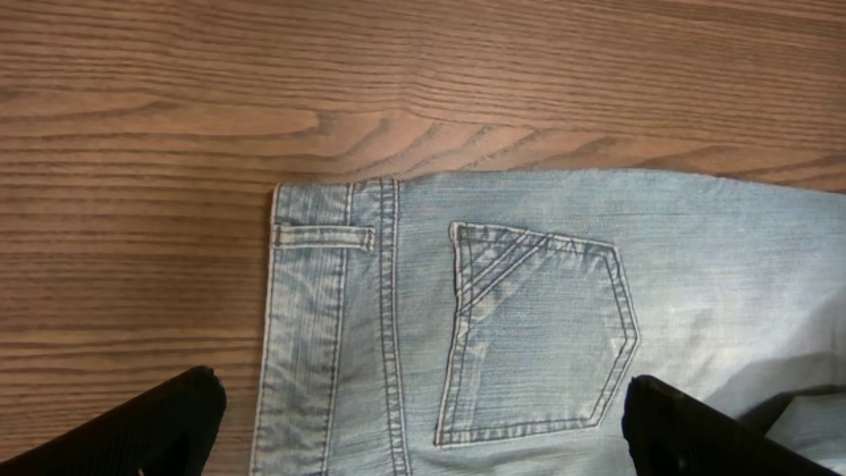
> If the waistband located at column 324, row 238 and the stitched back pocket located at column 537, row 329 swapped places, on which side of the stitched back pocket located at column 537, row 329 would the waistband located at column 324, row 238 then be in the image, left or right?
A: left
B: right
B: right
> Which side of the stitched back pocket located at column 537, row 329 is its far side from the gripper, left or right, as the camera sees it?
A: right
B: left
A: right
